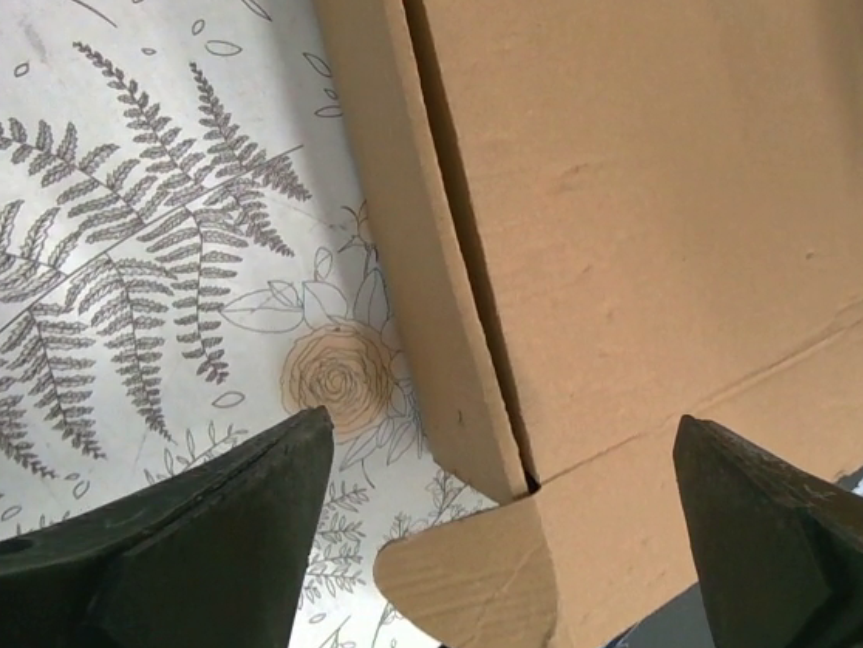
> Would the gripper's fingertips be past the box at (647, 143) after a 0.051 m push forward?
no
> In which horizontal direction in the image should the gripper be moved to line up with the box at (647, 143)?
right
